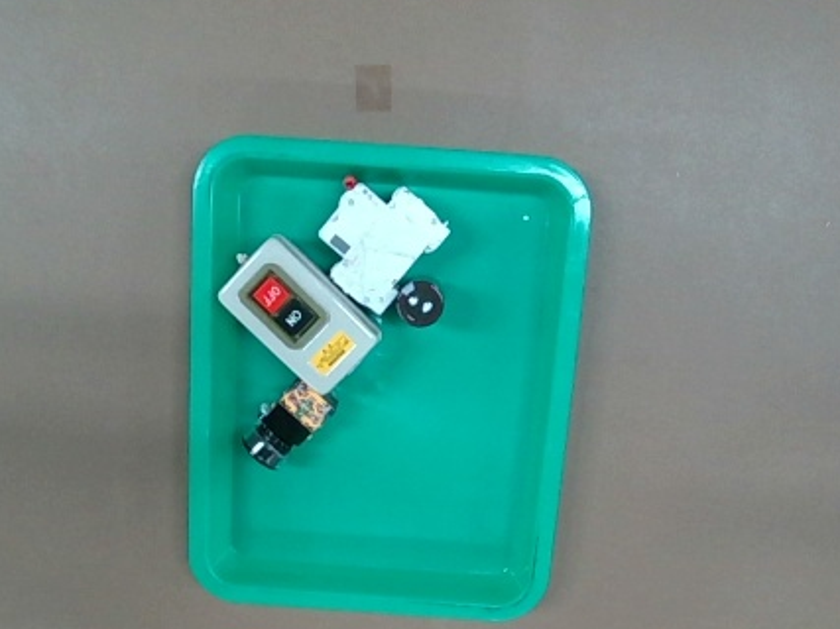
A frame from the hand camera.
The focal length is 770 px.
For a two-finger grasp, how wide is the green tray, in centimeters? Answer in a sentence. I'd put it at 26.2 cm.
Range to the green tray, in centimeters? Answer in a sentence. That's 57.5 cm.
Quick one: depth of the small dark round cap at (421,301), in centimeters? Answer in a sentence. The camera is 49.3 cm from the small dark round cap at (421,301).
